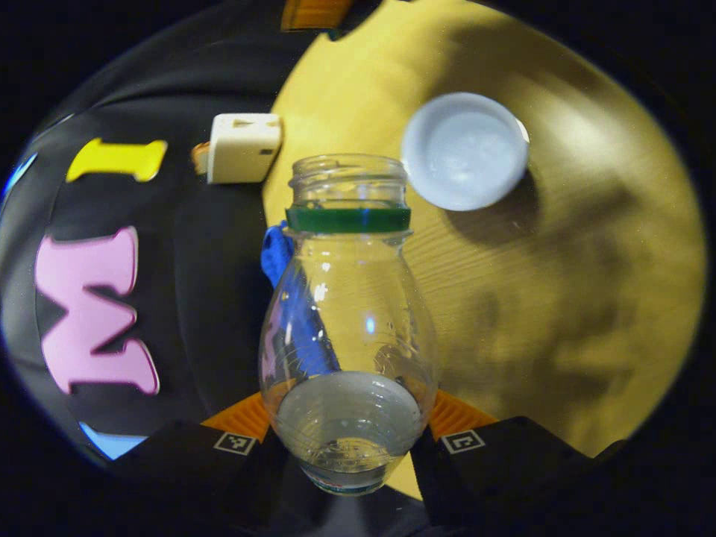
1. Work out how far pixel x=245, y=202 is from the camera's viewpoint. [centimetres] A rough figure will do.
48 centimetres.
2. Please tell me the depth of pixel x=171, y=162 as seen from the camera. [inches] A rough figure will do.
15 inches.
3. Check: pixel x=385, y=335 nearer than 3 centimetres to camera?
Nope.
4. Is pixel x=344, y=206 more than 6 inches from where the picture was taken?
Nope.
